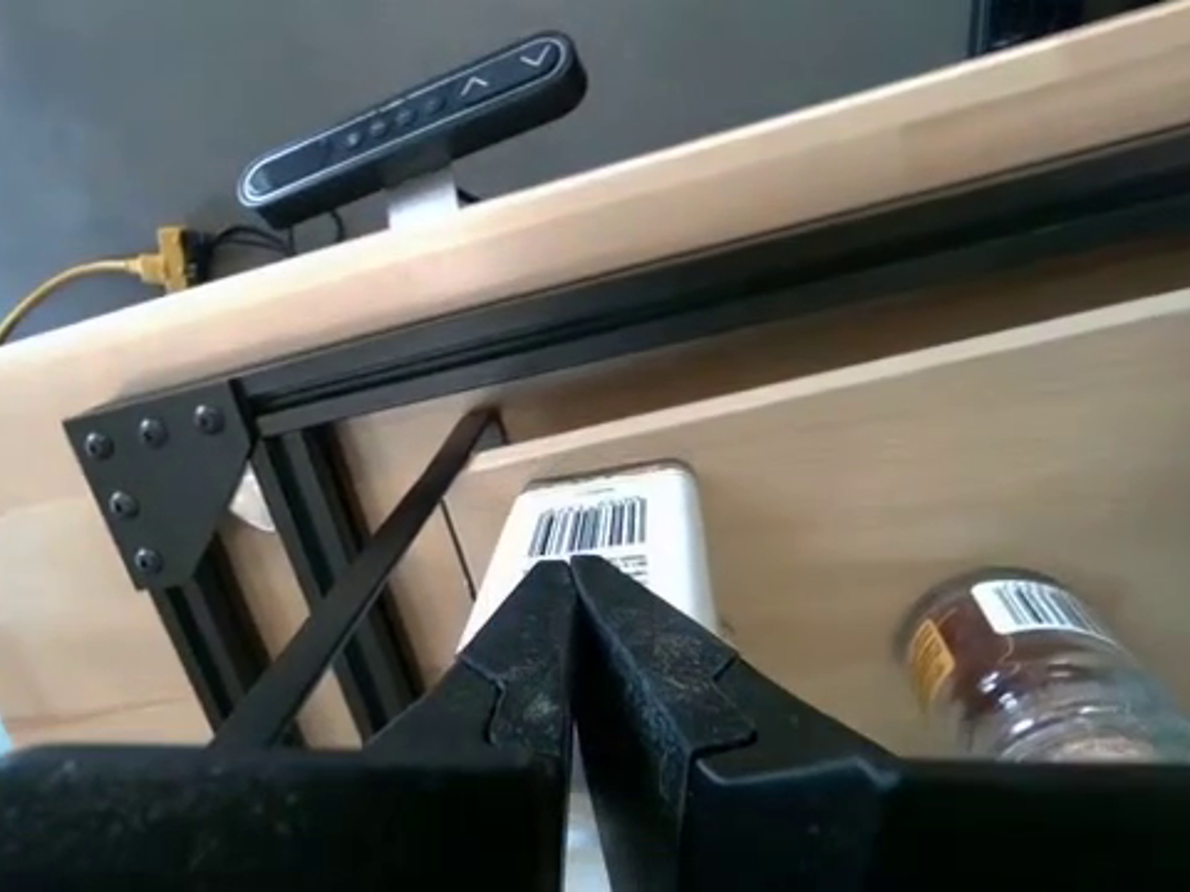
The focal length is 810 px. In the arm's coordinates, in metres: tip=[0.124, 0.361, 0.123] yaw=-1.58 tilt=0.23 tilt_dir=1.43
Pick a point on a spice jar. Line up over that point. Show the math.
Spice jar: at (1044, 695)
Going straight down, the gripper lands at: (612, 424)
Offset right in the picture ≈ 0.082 m
Offset up in the picture ≈ -0.033 m
Picture right, in the arm's axes = (cos(yaw), sin(yaw)) = (cos(-1.58), sin(-1.58)) = (-0.009, -1.000)
Picture up, in the arm's axes = (-sin(yaw), cos(yaw)) = (1.000, -0.009)
Move = offset right * picture right + offset up * picture up = 0.082 * (-0.009, -1.000) + (-0.033) * (1.000, -0.009) = (-0.034, -0.082) m
Goal = tip + move = (0.124, 0.361) + (-0.034, -0.082) = (0.090, 0.279) m
Length of the move = sqrt((-0.034)^2 + (-0.082)^2) = 0.089 m
Lined up before the move (within 0.02 m)? 0.089 >= 0.02, so no
